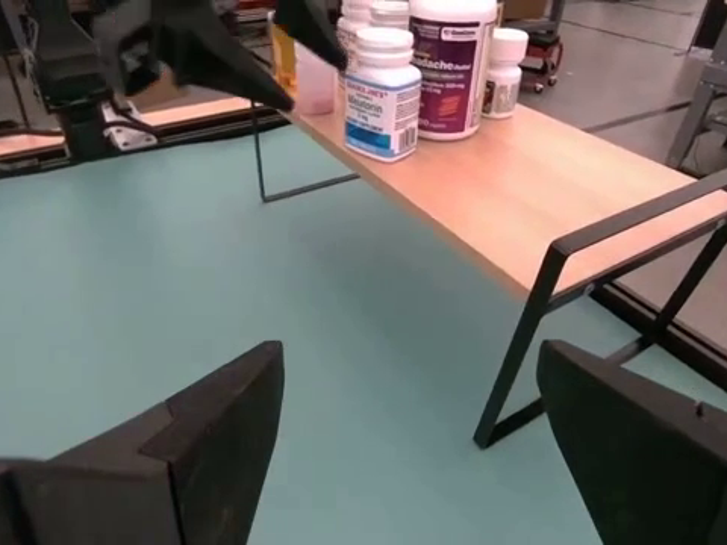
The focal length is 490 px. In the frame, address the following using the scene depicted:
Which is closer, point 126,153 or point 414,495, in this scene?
point 414,495

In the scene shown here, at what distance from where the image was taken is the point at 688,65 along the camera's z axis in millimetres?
3644

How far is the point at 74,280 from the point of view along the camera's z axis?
1.529ft

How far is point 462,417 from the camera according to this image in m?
0.36

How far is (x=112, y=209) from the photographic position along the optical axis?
22.11 inches

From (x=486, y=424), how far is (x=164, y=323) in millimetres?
284

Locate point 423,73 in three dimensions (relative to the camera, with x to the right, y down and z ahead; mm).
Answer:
(44, -146, 358)

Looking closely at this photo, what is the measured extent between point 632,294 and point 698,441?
432 millimetres

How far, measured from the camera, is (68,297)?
44.8cm

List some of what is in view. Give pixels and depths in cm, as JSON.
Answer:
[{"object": "dark purple label", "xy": [450, 65], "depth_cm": 35.0}, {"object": "blue-printed label", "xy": [379, 91], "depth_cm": 34.4}]

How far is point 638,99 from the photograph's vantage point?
3148mm

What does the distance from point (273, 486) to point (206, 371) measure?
0.12m

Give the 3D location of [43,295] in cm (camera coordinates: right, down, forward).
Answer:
(-29.7, 2.2, 44.8)

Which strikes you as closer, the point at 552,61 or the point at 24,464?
the point at 24,464

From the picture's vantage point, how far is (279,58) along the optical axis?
474mm

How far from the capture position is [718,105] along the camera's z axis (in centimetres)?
252.8

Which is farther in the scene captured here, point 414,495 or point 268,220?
point 268,220

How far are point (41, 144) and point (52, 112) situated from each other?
0.241ft
